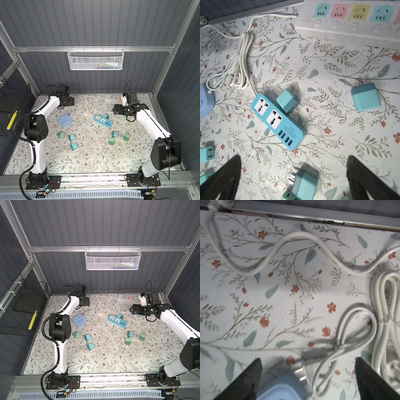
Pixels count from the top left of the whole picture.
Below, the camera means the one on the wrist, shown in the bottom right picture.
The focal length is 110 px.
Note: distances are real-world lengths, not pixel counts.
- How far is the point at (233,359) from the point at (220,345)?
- My estimate is 30 millimeters.
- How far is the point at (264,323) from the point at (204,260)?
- My estimate is 148 millimeters.
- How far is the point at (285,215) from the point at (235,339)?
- My estimate is 229 millimeters.
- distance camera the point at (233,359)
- Depth: 192 millimeters.
